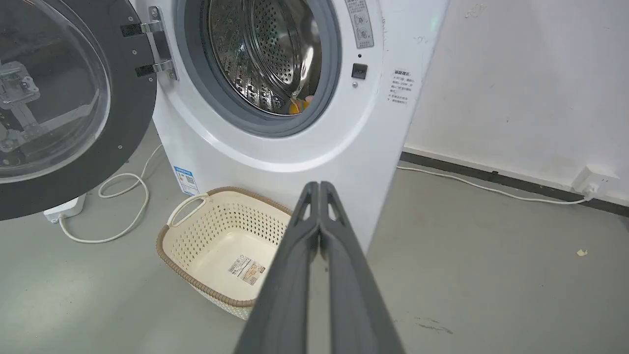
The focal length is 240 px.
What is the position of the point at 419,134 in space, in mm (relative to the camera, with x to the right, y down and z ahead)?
(416, -160, 941)

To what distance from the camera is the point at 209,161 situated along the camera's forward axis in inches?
24.97

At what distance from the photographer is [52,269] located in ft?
1.967

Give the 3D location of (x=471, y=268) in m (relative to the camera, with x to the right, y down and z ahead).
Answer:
(0.438, 0.258, 0.657)

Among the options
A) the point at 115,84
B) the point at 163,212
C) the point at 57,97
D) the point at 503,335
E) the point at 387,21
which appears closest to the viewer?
the point at 387,21

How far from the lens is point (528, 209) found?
836 mm

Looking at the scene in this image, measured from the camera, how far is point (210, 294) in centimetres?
43.7

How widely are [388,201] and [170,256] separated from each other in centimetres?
67.0

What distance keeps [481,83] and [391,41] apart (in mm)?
633

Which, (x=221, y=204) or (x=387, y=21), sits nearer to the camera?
(x=387, y=21)

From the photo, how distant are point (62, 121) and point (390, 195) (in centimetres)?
86.5

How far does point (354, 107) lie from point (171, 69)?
410mm

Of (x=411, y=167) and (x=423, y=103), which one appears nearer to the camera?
(x=423, y=103)

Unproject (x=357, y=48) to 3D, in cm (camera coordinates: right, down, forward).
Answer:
(6.7, -19.3, 36.5)

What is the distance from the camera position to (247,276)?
1.999 feet

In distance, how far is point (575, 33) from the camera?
61.4 cm

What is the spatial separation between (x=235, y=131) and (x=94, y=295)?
20.76 inches

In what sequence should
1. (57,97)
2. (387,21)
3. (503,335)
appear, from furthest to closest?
1. (503,335)
2. (57,97)
3. (387,21)

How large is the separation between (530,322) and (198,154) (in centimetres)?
92.6

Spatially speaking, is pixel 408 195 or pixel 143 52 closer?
pixel 143 52

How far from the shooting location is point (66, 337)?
1.583 ft

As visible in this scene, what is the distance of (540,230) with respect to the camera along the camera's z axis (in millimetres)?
762

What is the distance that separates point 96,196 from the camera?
80.8cm
